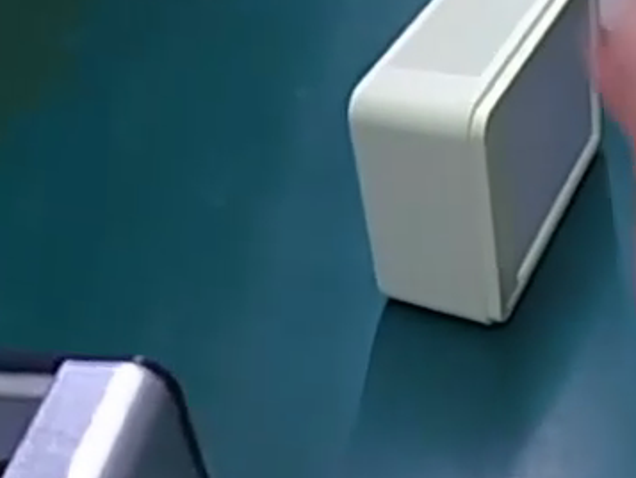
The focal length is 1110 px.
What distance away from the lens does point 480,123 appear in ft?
1.261

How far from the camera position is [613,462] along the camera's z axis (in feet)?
1.310

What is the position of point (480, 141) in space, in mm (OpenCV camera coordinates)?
(57, -34, 386)

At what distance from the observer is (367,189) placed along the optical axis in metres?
0.424

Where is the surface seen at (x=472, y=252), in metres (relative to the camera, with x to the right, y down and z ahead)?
(0.060, 0.005, 0.424)

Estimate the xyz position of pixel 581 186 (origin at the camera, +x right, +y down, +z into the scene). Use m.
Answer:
(0.122, -0.024, 0.506)

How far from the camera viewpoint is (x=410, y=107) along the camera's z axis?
0.398 meters

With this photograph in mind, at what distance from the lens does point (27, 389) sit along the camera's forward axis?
261 millimetres

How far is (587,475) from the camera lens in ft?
1.290

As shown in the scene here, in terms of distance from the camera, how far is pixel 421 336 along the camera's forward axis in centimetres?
45.7

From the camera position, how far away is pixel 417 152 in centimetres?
40.1

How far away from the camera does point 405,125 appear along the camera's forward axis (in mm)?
396

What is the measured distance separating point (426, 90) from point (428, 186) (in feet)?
0.117
